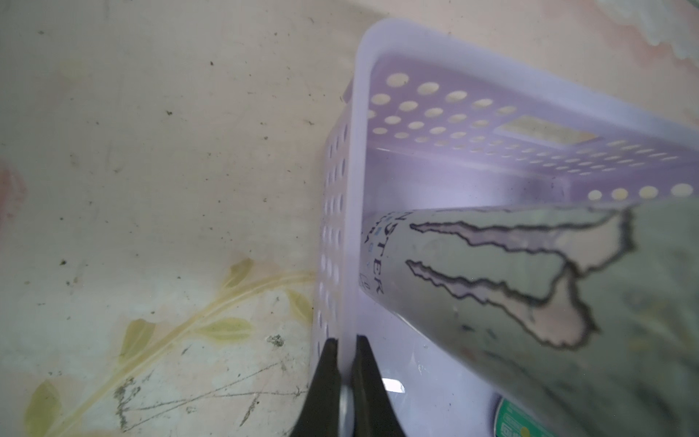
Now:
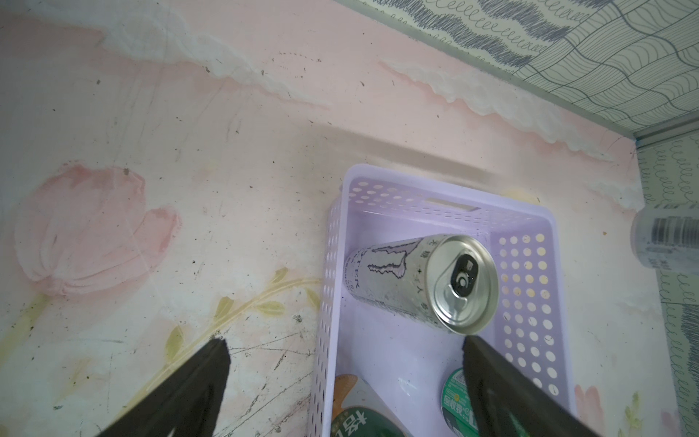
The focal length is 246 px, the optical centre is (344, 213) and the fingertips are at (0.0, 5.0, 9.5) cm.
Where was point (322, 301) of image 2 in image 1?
[317, 310]
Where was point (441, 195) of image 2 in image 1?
[553, 109]
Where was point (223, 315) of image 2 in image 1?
[138, 351]
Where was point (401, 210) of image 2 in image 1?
[449, 147]
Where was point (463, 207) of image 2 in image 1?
[569, 137]
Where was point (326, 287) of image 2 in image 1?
[323, 286]
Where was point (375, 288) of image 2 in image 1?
[427, 314]
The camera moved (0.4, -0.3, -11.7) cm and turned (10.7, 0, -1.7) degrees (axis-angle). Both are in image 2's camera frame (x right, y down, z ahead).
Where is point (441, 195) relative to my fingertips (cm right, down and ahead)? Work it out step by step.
In image 1: (553, 109)
Lens distortion: small
Without the rotation = (553, 109) rotated by (-10.7, 0, 1.7) degrees = (544, 165)
Shift in x = 544 - 441 = 103 px
Pixels from centre = 544 - 344 = 200 px
Depth = (focal length · move right - pixels from centre · move ahead) / shift = (246 · 0.4 - 200 · (-11.7)) / 103 = (98.4 - (-2340)) / 103 = 2438.4 / 103 = 23.7 cm
Right of the camera = (x - centre x) · depth / focal length = (441 - 344) · 23.7 / 246 = 9.3 cm
Down from the camera = (y - centre y) · depth / focal length = (195 - 213) · 23.7 / 246 = -1.7 cm
Offset = (right, down, depth) - fingertips = (9.3, -1.7, 23.7) - (0.0, 5.0, 9.5) = (9.3, -6.7, 14.2) cm
Is that point where the fingertips would close? no
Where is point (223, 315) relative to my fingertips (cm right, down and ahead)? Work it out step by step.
In image 1: (138, 351)
Lens distortion: small
Without the rotation = (138, 351) rotated by (-10.7, 0, 1.7) degrees = (105, 412)
Shift in x = 105 - 223 = -118 px
Pixels from centre = 105 - 344 = -239 px
Depth = (focal length · move right - pixels from centre · move ahead) / shift = (246 · 0.4 - (-239) · (-11.7)) / (-118) = (98.4 - 2796.3) / (-118) = -2697.9 / (-118) = 22.9 cm
Right of the camera ≈ -11.3 cm
Down from the camera ≈ 8.9 cm
Offset = (right, down, depth) - fingertips = (-11.3, 8.9, 22.9) - (0.0, 5.0, 9.5) = (-11.3, 3.9, 13.4) cm
Is that point where the fingertips would close? no
